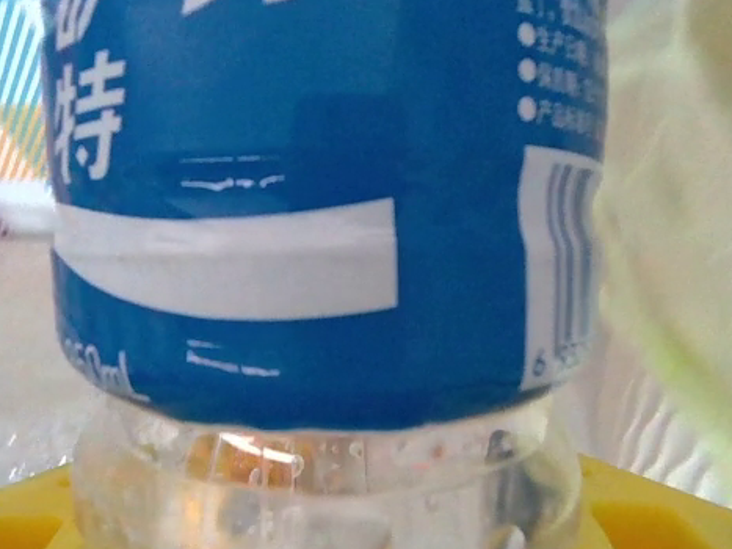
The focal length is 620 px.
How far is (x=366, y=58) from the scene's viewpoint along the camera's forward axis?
2.17 inches

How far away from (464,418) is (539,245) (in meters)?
0.019

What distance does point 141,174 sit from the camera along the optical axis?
5.9cm

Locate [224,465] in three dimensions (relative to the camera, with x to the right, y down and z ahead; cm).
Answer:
(-1.3, 1.8, 5.8)

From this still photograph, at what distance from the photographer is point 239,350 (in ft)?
0.187

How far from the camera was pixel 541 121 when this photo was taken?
0.065 meters

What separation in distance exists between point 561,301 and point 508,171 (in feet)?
0.051

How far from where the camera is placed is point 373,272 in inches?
2.23

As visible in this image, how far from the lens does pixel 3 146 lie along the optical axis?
20.16 inches

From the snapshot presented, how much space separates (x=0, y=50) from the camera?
0.427 meters

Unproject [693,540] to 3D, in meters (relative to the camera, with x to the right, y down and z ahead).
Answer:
(0.034, 0.027, 0.068)

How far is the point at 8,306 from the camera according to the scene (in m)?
0.558

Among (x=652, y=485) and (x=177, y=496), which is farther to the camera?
(x=652, y=485)

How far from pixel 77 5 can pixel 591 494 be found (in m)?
0.080

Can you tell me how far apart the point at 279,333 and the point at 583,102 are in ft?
0.140

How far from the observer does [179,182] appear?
0.057 meters

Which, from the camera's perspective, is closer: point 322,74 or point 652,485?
point 322,74

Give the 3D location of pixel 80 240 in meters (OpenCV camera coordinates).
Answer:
(-0.031, -0.004, 0.064)

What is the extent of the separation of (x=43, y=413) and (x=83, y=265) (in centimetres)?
49.6

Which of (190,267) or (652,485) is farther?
(652,485)

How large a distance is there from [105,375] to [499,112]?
0.160 ft
